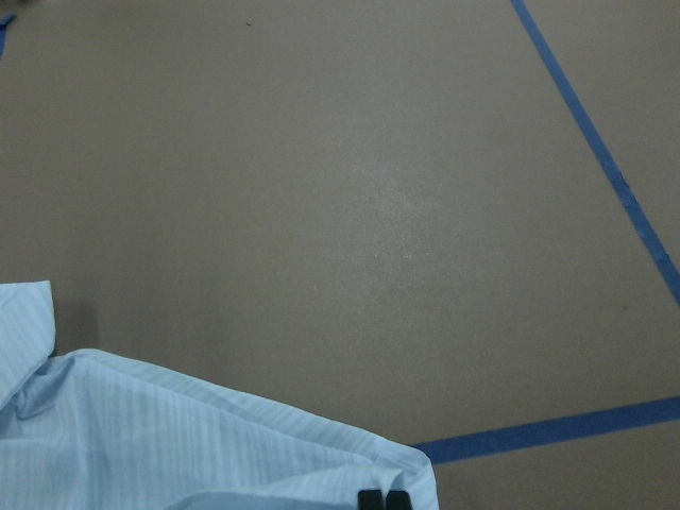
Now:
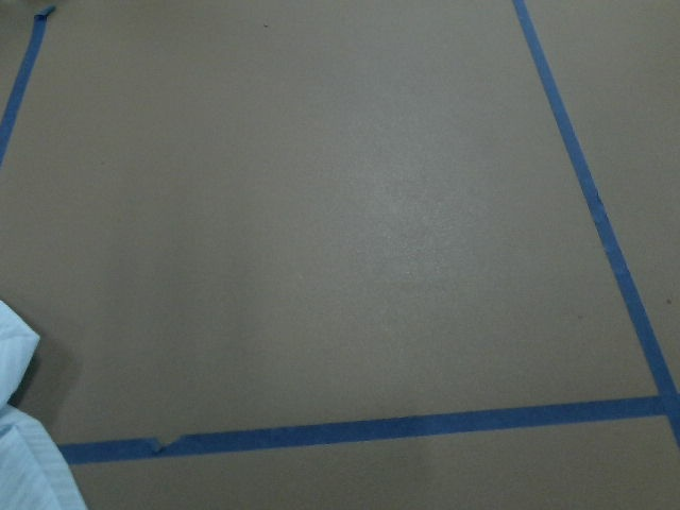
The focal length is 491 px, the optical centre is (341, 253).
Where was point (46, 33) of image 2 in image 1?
[6, 44]
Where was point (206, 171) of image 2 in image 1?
[198, 179]
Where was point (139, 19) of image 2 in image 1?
[110, 24]
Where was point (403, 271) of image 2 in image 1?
[427, 273]
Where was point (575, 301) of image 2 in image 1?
[617, 291]
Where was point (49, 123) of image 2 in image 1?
[15, 138]
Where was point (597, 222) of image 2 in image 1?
[626, 206]
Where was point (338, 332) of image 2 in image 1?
[364, 346]
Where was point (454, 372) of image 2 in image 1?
[498, 381]
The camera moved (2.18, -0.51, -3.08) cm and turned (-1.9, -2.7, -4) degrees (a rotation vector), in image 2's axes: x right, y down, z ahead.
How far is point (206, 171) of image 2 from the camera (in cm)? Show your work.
In image 1: (198, 179)
Lens distortion: small
Corrected for the turn = (198, 179) rotated by (1.9, 2.7, 4) degrees = (228, 154)
Disparity in x = 228 - 206 = 22 px
Pixels from centre = 228 - 341 = -113 px
Depth = (focal length * move right - pixels from centre * move ahead) / disparity = (491 * 2.18 - (-113) * (-3.08)) / 22 = (1070.38 - 348.04) / 22 = 722.34 / 22 = 32.8 cm
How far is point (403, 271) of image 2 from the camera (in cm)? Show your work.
In image 1: (427, 273)
Lens distortion: small
Corrected for the turn = (427, 273) rotated by (1.9, 2.7, 4) degrees = (450, 264)
Disparity in x = 450 - 403 = 47 px
Pixels from centre = 450 - 341 = 109 px
Depth = (focal length * move right - pixels from centre * move ahead) / disparity = (491 * 2.18 - 109 * (-3.08)) / 47 = (1070.38 - (-335.72)) / 47 = 1406.1 / 47 = 29.9 cm
